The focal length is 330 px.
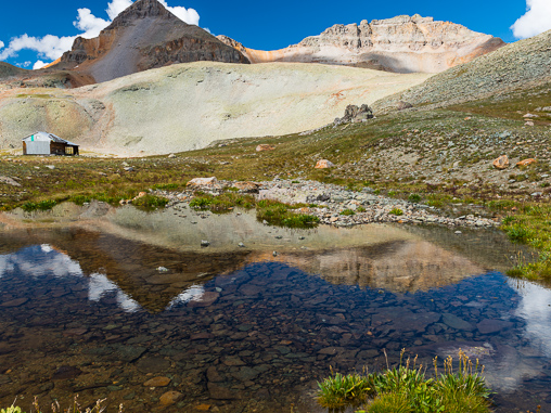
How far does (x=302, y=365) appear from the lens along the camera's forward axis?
637 centimetres

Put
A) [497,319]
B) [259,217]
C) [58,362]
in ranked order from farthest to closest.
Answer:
[259,217]
[497,319]
[58,362]

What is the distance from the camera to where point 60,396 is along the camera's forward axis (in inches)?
221

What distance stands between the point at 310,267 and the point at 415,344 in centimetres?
541

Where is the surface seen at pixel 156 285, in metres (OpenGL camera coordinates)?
(-3.51, -2.35, -10.41)

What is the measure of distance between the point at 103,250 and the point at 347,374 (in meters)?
11.6

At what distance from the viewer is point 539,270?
35.4ft

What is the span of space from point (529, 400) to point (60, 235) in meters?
18.3

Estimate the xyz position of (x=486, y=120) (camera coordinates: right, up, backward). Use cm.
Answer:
(3063, 1244, -4574)

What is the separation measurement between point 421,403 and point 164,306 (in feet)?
21.0

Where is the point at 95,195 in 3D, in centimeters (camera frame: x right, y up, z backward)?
(-1491, 98, -2915)

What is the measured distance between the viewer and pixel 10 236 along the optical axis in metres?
16.2

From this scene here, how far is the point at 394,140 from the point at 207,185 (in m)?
28.8

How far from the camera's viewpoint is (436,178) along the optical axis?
34.6 meters

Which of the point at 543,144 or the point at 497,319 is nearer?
the point at 497,319

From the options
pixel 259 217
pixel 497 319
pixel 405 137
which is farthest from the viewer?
pixel 405 137

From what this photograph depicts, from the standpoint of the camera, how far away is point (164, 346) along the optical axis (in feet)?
23.0

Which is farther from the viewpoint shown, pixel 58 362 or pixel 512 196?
pixel 512 196

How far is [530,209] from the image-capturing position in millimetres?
19900

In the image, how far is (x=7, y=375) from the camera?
20.1 feet

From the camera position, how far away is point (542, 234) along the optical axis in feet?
48.6

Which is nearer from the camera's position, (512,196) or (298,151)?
(512,196)

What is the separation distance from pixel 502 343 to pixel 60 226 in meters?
20.3
